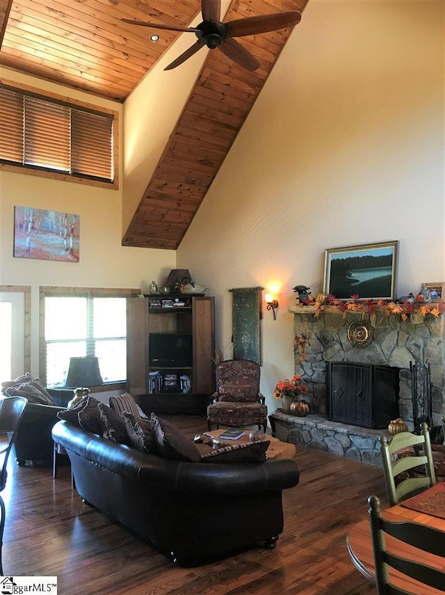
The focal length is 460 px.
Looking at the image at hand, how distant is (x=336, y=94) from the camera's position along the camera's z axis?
595cm

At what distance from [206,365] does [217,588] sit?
4988mm

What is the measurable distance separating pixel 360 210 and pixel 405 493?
4.02 m

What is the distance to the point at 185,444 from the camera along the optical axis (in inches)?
122

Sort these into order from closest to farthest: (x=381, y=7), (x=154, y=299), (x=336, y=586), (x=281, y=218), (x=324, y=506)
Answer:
(x=336, y=586)
(x=324, y=506)
(x=381, y=7)
(x=281, y=218)
(x=154, y=299)

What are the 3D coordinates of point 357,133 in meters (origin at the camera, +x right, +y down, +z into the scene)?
(1.68, -2.04, 5.69)

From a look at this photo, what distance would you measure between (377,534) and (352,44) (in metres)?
5.95

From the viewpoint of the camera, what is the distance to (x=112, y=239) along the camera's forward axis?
7863 mm

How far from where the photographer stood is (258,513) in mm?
3146

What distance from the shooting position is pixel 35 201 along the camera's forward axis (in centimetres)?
700

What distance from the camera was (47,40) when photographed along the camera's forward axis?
6.23 meters

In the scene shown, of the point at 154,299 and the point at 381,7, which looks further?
the point at 154,299

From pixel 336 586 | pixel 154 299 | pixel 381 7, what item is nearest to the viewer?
pixel 336 586

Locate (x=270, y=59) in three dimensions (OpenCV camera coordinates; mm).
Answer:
(691, -3450, 6641)

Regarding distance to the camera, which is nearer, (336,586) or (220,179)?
(336,586)

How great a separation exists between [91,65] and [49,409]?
5.09m

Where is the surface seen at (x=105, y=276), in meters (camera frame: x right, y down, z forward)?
(-1.98, -0.35, 7.75)

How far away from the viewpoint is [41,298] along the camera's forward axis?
23.1 feet

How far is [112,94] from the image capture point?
7.76m

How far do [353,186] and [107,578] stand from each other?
4866 mm

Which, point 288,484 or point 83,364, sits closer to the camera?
point 288,484

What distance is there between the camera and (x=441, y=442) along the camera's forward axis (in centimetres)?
447

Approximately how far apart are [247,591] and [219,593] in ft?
0.55
